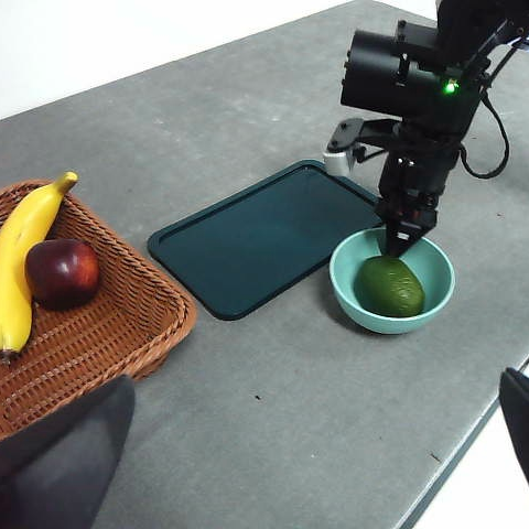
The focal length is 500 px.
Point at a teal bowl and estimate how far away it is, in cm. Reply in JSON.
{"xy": [434, 306], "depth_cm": 48.2}
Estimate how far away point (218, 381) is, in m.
0.456
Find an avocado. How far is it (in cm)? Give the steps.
Position in the image: (389, 285)
Endpoints: (355, 278), (424, 295)
Apparent span = sqrt((424 - 355)**2 + (295 - 278)**2) = 71 px
Physical span ~ 7.5 cm
Distance = focal length * physical span / apparent span = 500 * 7.5 / 71 = 52.8 cm
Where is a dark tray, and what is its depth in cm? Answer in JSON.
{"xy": [255, 234], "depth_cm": 59.5}
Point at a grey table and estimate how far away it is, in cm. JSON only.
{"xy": [288, 386], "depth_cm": 45.6}
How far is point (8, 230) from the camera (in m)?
0.495
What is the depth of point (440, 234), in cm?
61.4
